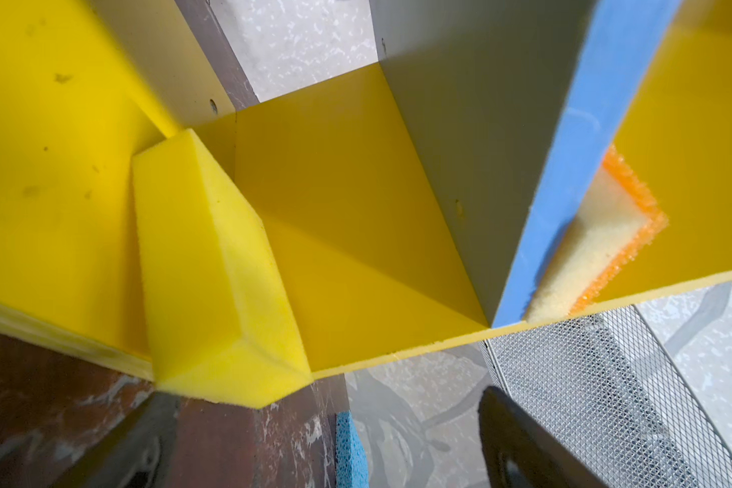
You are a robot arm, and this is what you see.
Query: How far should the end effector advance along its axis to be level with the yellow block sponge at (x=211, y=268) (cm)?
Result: 2.4 cm
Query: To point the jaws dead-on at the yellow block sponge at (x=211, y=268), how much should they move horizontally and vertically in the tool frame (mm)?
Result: left: 34 mm, then up: 28 mm
